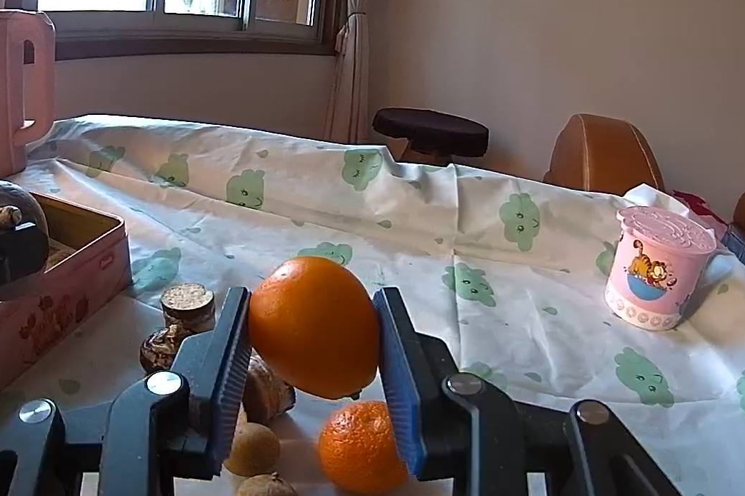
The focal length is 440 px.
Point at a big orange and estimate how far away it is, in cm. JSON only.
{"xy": [313, 325], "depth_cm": 10.1}
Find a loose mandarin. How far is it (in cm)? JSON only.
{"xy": [362, 447], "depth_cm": 15.5}
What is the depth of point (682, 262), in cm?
25.1
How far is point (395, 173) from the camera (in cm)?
45.0
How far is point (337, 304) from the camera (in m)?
0.104
